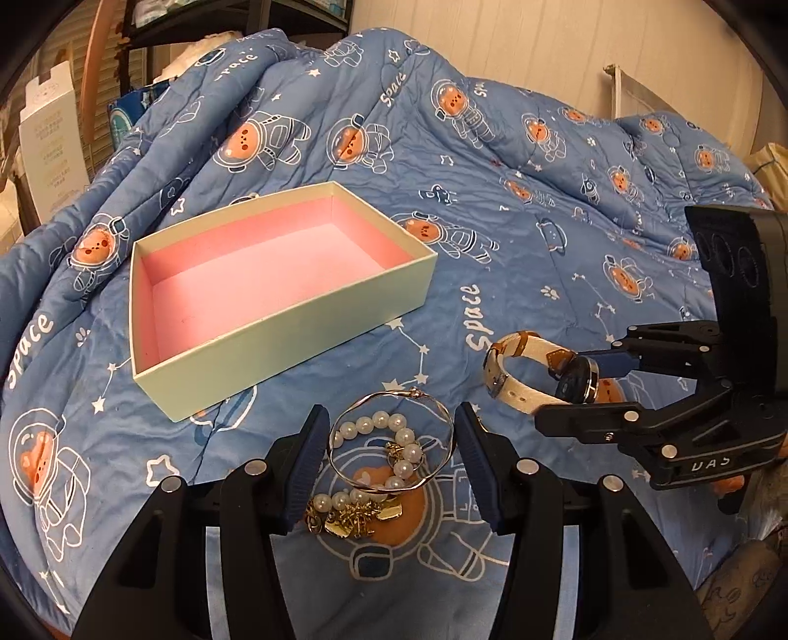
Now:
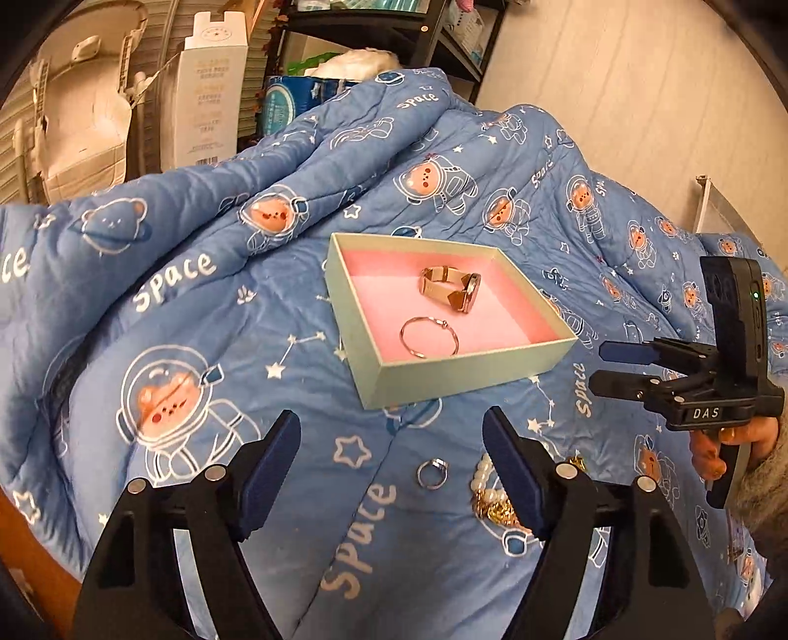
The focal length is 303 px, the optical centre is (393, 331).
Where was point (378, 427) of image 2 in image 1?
[187, 439]
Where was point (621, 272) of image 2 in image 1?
[528, 170]
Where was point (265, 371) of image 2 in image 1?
[92, 408]
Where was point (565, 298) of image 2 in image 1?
[451, 213]
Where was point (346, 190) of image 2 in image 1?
[162, 189]
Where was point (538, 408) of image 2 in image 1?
[400, 363]
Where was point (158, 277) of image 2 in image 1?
[17, 352]
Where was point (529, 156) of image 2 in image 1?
[369, 75]
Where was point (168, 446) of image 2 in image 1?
[43, 500]
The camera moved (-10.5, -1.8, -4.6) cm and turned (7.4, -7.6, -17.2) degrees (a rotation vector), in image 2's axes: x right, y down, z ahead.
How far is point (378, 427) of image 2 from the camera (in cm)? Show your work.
In image 1: (187, 439)
Lens distortion: too large to triangulate
Estimated depth ≈ 18.9 cm
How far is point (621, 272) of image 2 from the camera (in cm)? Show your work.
In image 1: (528, 170)
Lens distortion: too large to triangulate
Estimated depth ≈ 50.0 cm
